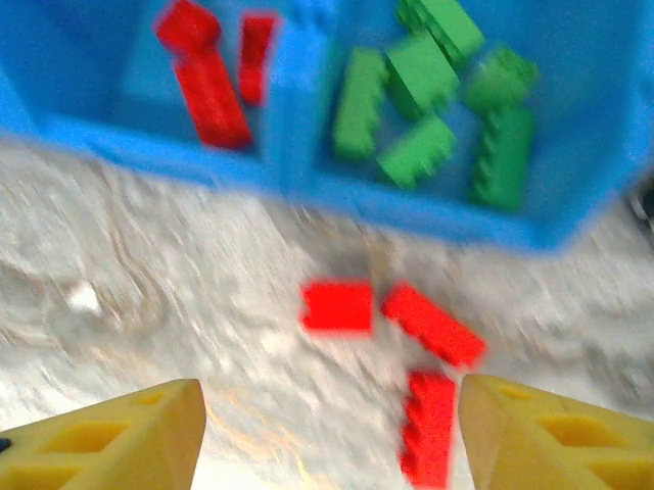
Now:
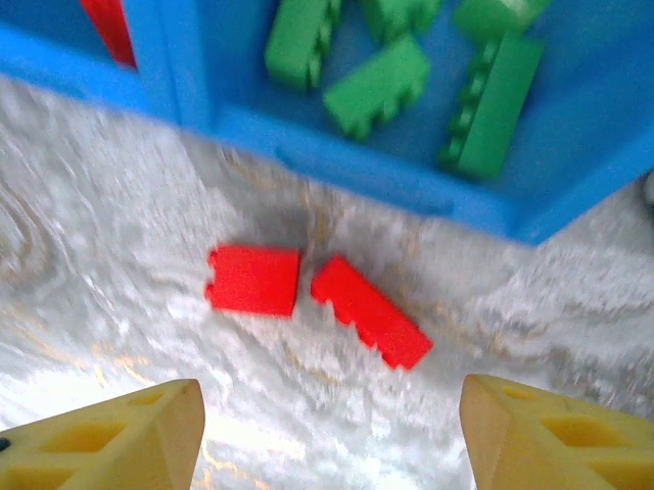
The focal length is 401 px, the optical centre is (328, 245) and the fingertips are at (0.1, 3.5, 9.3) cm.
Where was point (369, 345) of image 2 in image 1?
[432, 353]
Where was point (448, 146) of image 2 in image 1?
[476, 189]
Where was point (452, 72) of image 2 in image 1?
[465, 137]
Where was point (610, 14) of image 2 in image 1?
[576, 92]
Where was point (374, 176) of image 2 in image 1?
[426, 216]
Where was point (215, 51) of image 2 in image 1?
[313, 136]
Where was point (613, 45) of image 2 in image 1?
[583, 111]
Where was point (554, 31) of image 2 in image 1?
[537, 104]
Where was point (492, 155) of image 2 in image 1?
[511, 192]
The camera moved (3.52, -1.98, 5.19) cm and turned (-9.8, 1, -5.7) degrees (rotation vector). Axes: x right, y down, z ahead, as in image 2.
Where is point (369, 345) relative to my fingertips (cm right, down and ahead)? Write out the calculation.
Same point in image 1: (432, 353)
Lens distortion: small
Corrected for the turn = (432, 353) rotated by (9.8, -1, 5.7) degrees = (414, 291)
Shift in y = 291 - 345 = -54 px
Pixels from centre = 291 - 245 = 46 px
Depth = (focal length * move down - pixels from centre * move ahead) / shift = (401 * (-1.98) - 46 * 5.19) / (-54) = (-793.98 - 238.74) / (-54) = -1032.72 / (-54) = 19.1 cm
Right of the camera = (x - centre x) * depth / focal length = (369 - 328) * 19.1 / 401 = 2.0 cm
Down from the camera = (y - centre y) * depth / focal length = (345 - 245) * 19.1 / 401 = 4.8 cm
From the fingertips = (right, down, depth) - fingertips = (2.0, 4.8, 19.1) - (0.1, 3.5, 9.3) = (1.9, 1.3, 9.8) cm
If I closed now, would that point be between the fingertips? no
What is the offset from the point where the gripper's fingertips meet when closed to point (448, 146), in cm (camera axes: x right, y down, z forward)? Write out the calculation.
Same point in image 1: (476, 189)
Lens distortion: small
Corrected for the turn = (476, 189) rotated by (9.8, -1, 5.7) degrees = (482, 133)
Shift in x = 482 - 448 = 34 px
Pixels from centre = 482 - 328 = 154 px
Depth = (focal length * move right - pixels from centre * move ahead) / shift = (401 * 3.52 - 154 * 5.19) / 34 = (1411.52 - 799.26) / 34 = 612.26 / 34 = 18.0 cm
Right of the camera = (x - centre x) * depth / focal length = (448 - 328) * 18.0 / 401 = 5.4 cm
Down from the camera = (y - centre y) * depth / focal length = (146 - 245) * 18.0 / 401 = -4.4 cm
From the fingertips = (right, down, depth) - fingertips = (5.4, -4.4, 18.0) - (0.1, 3.5, 9.3) = (5.3, -7.9, 8.7) cm
If I closed now, would that point be between the fingertips? no
